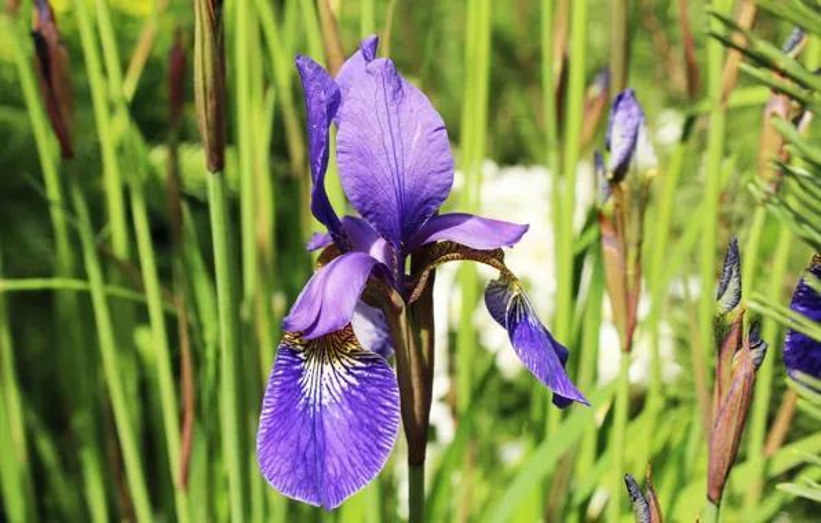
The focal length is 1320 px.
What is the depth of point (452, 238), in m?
0.29
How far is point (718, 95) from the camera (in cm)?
35.9
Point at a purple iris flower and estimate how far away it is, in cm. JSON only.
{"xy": [372, 251], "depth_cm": 30.1}
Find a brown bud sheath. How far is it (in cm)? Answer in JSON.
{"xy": [730, 424], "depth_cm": 27.5}
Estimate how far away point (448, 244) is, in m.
0.30
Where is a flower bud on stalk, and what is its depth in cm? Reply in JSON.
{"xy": [732, 376], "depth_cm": 27.2}
